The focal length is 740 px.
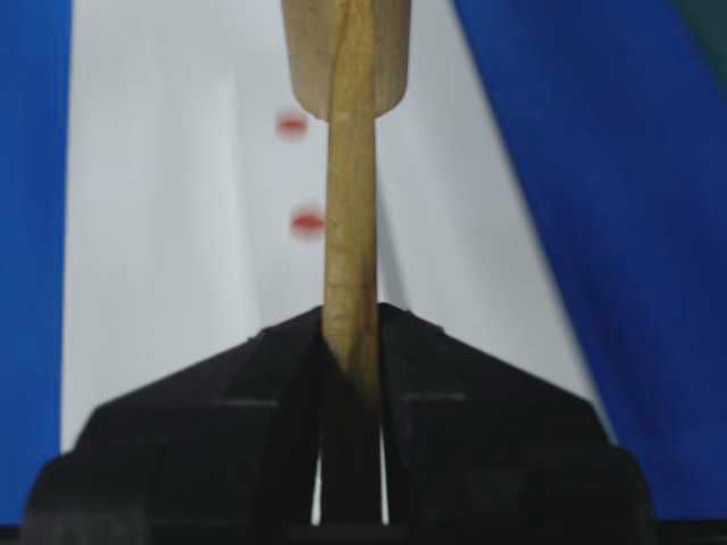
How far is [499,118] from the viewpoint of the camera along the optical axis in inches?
16.41

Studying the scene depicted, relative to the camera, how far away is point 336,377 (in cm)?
13.1

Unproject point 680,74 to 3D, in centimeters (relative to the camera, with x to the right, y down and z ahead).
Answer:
(19.5, -12.7, 44.7)

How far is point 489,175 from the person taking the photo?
15.45 inches

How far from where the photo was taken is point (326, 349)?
133mm

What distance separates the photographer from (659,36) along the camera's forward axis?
0.465 metres

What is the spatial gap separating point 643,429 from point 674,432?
0.52 inches

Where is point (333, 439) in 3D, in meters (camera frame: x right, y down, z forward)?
(-0.004, 0.027, 0.128)

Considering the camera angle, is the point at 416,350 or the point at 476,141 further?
the point at 476,141

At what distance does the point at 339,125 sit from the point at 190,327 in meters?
0.204

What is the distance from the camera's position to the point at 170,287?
342 millimetres

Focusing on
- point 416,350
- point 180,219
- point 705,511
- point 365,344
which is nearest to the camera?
point 416,350

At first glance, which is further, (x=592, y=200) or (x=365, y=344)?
(x=592, y=200)

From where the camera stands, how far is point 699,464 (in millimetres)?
313

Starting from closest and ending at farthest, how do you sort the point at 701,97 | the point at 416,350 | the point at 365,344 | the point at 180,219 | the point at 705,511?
the point at 416,350
the point at 365,344
the point at 705,511
the point at 180,219
the point at 701,97

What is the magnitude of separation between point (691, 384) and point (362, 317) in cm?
25.0

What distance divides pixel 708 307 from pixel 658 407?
63mm

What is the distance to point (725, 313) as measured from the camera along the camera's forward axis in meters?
0.352

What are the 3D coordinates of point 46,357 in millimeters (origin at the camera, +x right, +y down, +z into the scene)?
(-136, 32, 320)

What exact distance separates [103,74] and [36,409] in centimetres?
20.0

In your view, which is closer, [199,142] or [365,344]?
[365,344]

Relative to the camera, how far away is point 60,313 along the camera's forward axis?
1.087 feet

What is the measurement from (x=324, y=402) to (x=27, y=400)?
22.4 centimetres
